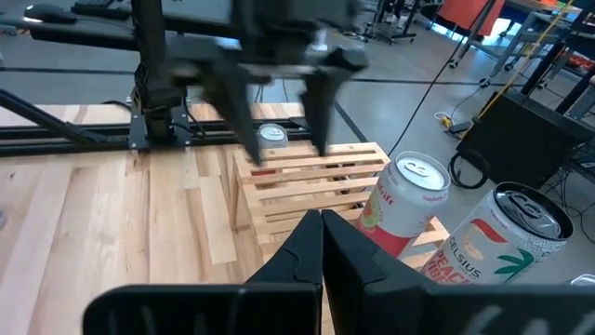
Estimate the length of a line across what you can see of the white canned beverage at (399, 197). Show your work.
Real span ~ 6.1 cm
Edge pixels: (377, 181), (429, 219)
Span in the image = sqrt((429 - 377)**2 + (219 - 181)**2) = 64 px
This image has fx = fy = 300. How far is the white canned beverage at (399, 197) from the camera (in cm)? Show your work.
Distance from the camera = focal length * real span / span in the image = 300 * 6.1 / 64 = 28.6 cm
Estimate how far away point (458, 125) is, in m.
2.86
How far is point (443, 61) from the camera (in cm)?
451.6
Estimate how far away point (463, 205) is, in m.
2.10
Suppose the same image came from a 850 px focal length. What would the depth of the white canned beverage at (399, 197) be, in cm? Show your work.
Distance from the camera = focal length * real span / span in the image = 850 * 6.1 / 64 = 81.0 cm
